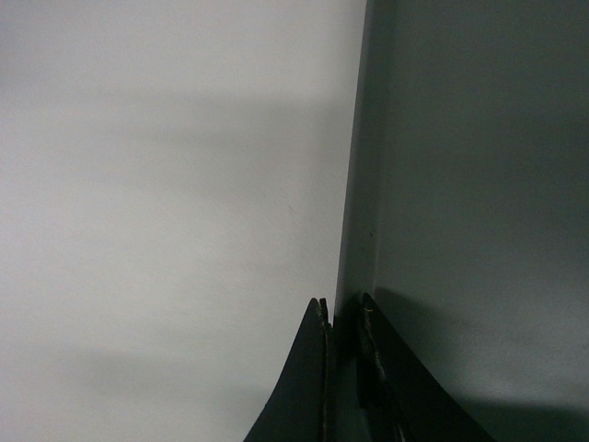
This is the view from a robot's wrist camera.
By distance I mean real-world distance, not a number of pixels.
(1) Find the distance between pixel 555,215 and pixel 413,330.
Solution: As the crow flies, pixel 555,215 to pixel 413,330 is 5.0 cm.
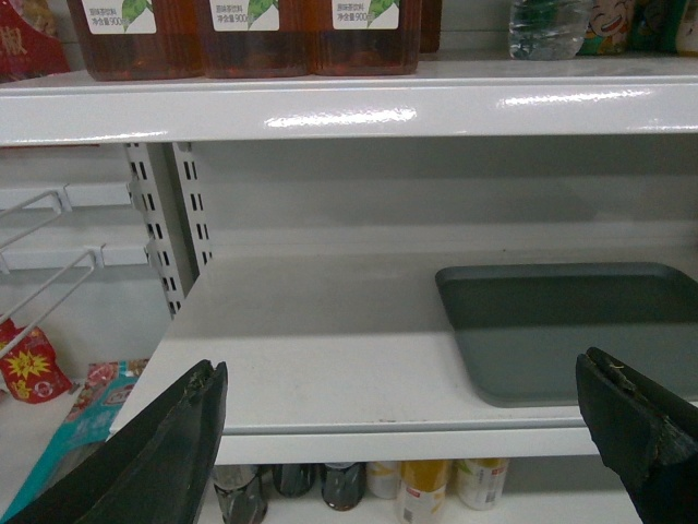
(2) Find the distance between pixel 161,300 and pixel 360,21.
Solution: As the crow flies, pixel 161,300 to pixel 360,21 is 60.6 cm.
